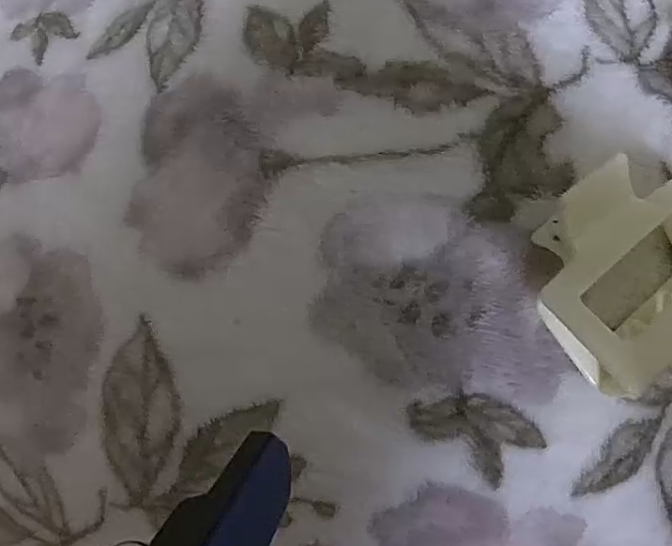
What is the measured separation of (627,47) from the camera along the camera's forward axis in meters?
0.156

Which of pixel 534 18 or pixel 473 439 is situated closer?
pixel 473 439

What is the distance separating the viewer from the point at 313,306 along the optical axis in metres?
0.155

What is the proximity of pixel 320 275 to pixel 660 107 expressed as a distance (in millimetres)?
114

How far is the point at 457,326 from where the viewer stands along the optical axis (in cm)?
14.8

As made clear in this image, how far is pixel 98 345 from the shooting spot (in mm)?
164

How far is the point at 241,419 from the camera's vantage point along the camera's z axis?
15.3cm

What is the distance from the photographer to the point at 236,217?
0.164m

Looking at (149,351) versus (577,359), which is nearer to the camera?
(577,359)

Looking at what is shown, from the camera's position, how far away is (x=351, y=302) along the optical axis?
15.4 centimetres

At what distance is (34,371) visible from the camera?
16.7 centimetres

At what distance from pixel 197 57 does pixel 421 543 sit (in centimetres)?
16.1

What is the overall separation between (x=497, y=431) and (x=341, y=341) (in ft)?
0.155

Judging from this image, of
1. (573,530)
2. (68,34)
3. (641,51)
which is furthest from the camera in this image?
(68,34)

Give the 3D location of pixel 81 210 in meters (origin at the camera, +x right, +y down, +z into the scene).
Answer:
(-0.084, -0.020, 0.173)

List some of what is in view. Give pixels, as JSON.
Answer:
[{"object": "cream hair clip", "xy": [639, 285]}]

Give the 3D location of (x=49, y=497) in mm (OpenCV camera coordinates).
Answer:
(-96, 68, 159)
